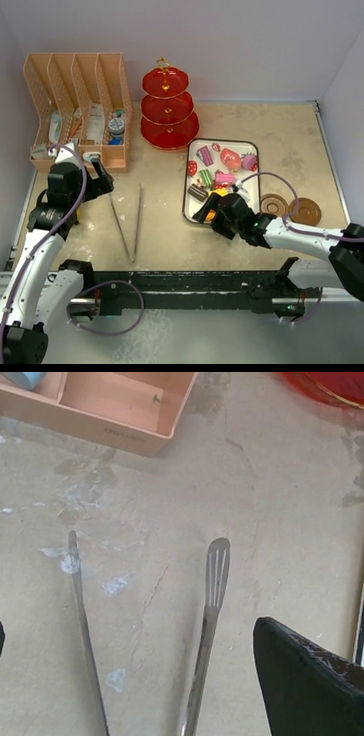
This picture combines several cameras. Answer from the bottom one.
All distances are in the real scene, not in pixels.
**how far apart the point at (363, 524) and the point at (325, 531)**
~4.7 centimeters.

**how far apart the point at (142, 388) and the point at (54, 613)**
~19.4 centimeters.

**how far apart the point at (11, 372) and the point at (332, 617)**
~33.0 centimeters.

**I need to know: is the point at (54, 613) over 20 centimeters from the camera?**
Yes.

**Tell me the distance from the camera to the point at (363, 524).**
~42.2 centimeters.

